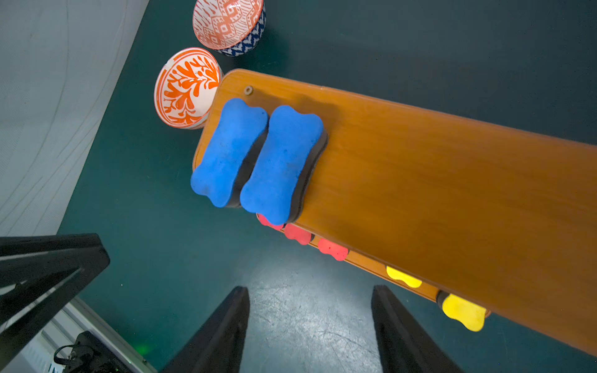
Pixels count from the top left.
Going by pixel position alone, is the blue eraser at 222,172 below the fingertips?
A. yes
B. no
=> B
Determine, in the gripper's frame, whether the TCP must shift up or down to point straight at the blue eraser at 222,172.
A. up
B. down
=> A
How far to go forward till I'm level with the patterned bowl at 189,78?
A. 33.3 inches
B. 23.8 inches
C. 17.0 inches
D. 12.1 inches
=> D
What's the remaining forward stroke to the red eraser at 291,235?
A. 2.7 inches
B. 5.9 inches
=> B
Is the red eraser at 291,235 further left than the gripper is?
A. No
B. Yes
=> B
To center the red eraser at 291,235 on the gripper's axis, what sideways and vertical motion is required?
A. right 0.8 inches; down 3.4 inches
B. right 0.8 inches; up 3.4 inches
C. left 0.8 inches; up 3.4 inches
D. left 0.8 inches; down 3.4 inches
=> D
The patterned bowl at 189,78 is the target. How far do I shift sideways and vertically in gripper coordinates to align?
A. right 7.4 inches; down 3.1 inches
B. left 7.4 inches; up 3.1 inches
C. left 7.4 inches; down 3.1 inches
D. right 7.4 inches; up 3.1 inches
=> B
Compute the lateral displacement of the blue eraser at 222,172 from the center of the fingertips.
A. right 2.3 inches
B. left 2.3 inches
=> B
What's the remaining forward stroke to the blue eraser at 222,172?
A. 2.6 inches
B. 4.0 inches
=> A
